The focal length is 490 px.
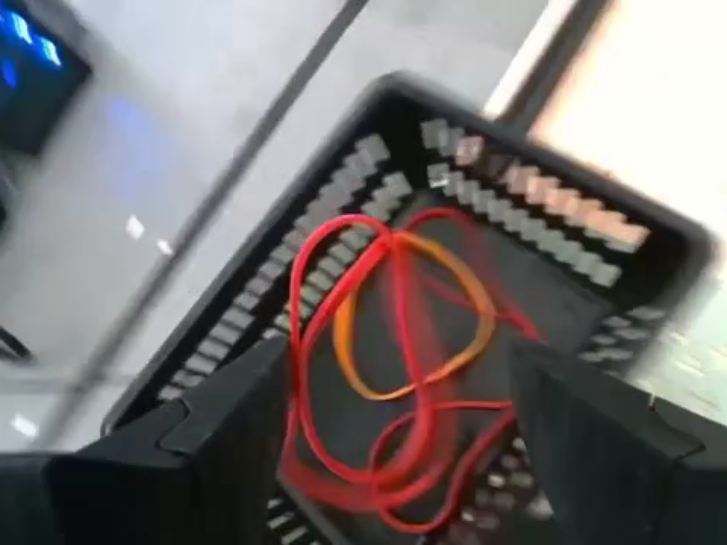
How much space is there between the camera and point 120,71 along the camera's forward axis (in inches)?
77.29

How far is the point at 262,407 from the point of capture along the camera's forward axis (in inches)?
3.25

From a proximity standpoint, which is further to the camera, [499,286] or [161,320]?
[161,320]

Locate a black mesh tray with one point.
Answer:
[555,193]

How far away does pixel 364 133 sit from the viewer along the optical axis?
0.552 feet

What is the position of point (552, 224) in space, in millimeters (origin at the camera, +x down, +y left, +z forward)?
(-16, -62, 162)

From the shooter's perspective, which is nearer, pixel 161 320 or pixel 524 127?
pixel 524 127

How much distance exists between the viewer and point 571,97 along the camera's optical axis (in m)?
0.366

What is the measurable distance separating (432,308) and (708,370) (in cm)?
20.2

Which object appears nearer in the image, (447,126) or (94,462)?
(94,462)

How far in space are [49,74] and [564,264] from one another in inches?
89.73

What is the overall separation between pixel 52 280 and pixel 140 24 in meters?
1.122

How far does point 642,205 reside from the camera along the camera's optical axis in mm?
127

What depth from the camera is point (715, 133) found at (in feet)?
1.063

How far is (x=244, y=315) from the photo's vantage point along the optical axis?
172 millimetres

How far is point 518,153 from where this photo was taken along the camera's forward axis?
144mm

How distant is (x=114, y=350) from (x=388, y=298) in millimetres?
1554

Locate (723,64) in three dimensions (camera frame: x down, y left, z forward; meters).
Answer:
(-0.143, -0.247, 0.337)
